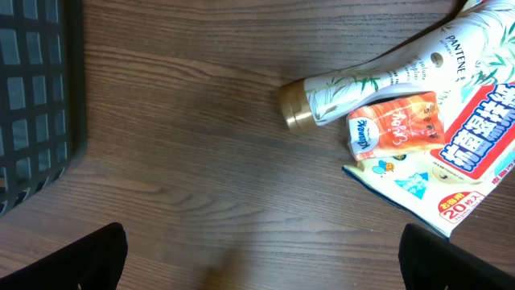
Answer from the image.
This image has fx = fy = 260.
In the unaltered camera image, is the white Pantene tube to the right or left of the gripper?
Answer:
right
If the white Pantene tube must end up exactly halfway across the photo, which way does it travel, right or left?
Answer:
left
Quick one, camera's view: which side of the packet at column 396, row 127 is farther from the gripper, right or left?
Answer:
right
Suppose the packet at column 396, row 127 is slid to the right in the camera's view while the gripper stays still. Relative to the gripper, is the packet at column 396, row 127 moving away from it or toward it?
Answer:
away from it
